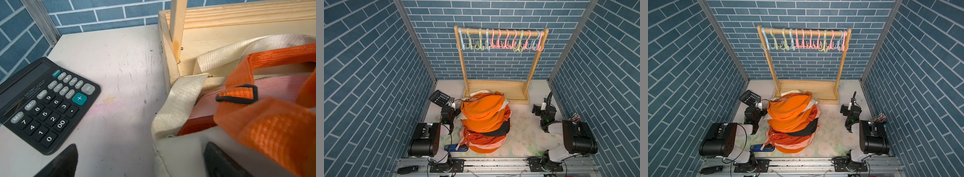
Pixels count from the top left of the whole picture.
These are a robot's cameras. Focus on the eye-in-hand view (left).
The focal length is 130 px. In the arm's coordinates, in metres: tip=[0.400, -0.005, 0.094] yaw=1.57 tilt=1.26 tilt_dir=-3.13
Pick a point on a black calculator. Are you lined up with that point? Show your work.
Black calculator: at (40, 103)
Where the gripper would land, going straight down: (146, 169)
Gap right in the image: about -0.165 m
Gap up in the image: about 0.083 m
Image right, in the arm's axes = (cos(yaw), sin(yaw)) = (cos(1.57), sin(1.57)) = (0.001, 1.000)
Image up, in the arm's axes = (-sin(yaw), cos(yaw)) = (-1.000, 0.001)
Move = gap right * image right + gap up * image up = -0.165 * (0.001, 1.000) + 0.083 * (-1.000, 0.001) = (-0.083, -0.165) m
Goal = tip + move = (0.400, -0.005) + (-0.083, -0.165) = (0.317, -0.170) m
Distance to move = sqrt((-0.083)^2 + (-0.165)^2) = 0.185 m
Lined up (within 0.02 m)? 0.185 >= 0.02, so no
